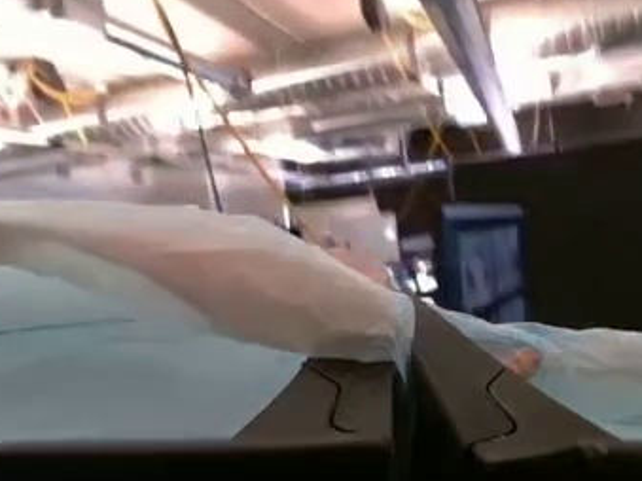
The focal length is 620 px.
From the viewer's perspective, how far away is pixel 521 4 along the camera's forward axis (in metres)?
3.309

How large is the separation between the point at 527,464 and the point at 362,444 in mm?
20

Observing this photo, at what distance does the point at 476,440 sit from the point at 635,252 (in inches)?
91.24

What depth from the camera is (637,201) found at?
2105 mm

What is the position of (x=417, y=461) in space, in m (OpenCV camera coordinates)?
(0.012, 0.028, 0.079)

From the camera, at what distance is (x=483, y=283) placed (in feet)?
4.065

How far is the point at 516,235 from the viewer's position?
4.901 ft

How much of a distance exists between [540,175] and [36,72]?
3208 mm

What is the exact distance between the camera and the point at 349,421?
0.062 m

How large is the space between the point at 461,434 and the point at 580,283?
2.309 metres

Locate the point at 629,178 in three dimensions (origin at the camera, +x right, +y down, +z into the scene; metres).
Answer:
(1.090, -0.217, 2.116)

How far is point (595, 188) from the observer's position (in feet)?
7.078

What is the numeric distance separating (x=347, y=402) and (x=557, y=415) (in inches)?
0.86

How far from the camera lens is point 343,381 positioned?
0.071m

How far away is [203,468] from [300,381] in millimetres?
37

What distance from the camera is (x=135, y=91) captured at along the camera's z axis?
422.0 centimetres

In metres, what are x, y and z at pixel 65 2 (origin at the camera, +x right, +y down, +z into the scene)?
(-1.198, -1.115, 2.851)

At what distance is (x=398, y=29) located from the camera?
10.859 feet
